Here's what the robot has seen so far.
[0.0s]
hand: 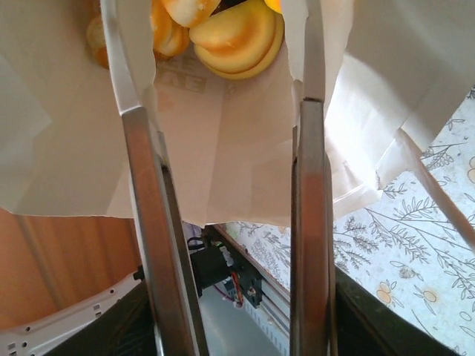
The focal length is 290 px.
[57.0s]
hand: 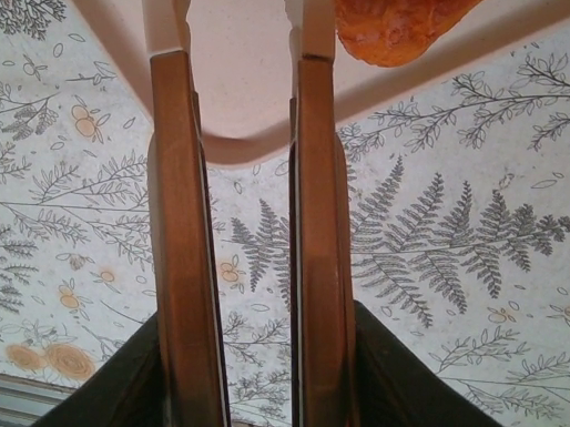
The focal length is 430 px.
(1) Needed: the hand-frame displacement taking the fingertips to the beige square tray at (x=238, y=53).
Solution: Left by 0.7cm, up by 3.8cm, forward by 10.8cm
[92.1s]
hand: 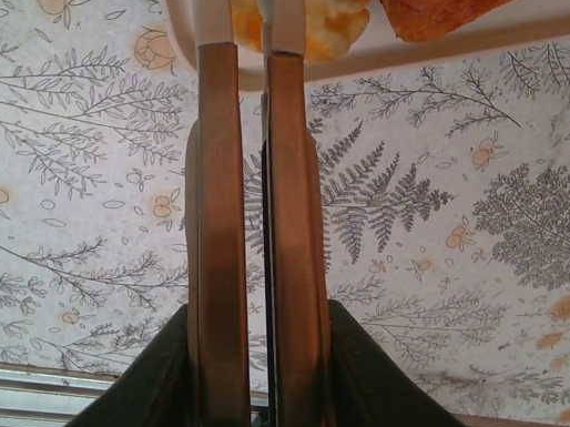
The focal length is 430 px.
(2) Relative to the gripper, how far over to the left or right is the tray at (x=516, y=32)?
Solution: Right by 12.0cm
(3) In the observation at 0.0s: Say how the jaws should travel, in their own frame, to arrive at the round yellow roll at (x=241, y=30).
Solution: Left by 0.1cm, up by 7.5cm, forward by 13.9cm
